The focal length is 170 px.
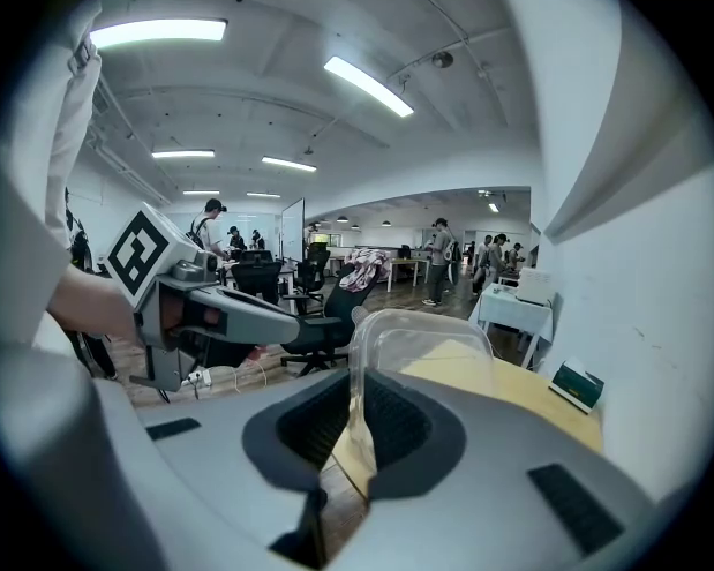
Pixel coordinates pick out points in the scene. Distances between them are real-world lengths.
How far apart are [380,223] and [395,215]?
0.522 meters

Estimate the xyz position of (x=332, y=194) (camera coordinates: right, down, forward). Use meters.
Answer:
(-0.682, -2.560, 4.529)

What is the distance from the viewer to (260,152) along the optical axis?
115.56 inches

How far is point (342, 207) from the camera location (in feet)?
14.308

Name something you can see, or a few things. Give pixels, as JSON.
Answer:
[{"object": "clear lid", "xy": [425, 338]}]

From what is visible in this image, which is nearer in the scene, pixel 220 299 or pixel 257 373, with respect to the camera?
pixel 220 299

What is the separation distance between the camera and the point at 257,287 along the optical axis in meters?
1.710

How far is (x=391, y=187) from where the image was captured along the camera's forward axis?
324.4cm

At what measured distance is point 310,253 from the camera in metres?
2.616

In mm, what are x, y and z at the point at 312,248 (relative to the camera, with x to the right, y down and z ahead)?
(-694, -569, 2604)

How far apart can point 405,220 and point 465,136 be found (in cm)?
296.2

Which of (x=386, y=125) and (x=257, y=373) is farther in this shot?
(x=386, y=125)

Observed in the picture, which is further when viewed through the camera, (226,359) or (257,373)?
(257,373)

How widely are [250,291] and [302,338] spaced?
3.335ft

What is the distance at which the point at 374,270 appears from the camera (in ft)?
4.228

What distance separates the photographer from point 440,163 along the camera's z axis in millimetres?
2443

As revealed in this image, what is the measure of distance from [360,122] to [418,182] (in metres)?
1.482

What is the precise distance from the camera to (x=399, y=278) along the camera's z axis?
15.910 feet
